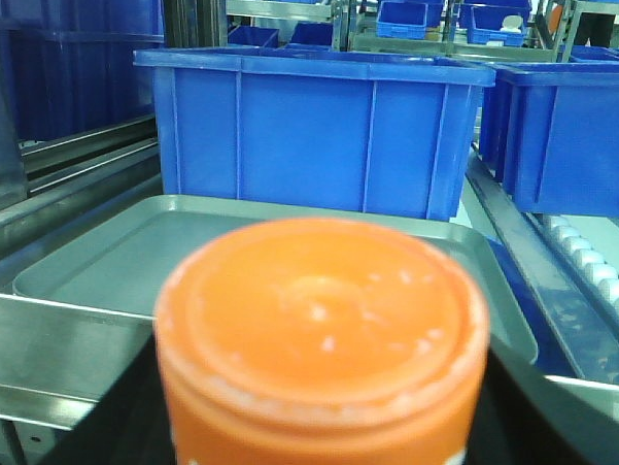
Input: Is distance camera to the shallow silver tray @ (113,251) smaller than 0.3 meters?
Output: No
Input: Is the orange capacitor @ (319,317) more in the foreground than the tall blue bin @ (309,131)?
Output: Yes
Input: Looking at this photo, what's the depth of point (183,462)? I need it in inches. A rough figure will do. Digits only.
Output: 3
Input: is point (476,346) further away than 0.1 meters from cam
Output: No
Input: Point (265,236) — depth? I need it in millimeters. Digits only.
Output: 99
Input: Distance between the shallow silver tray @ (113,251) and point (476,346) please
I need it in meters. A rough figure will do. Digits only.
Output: 0.43
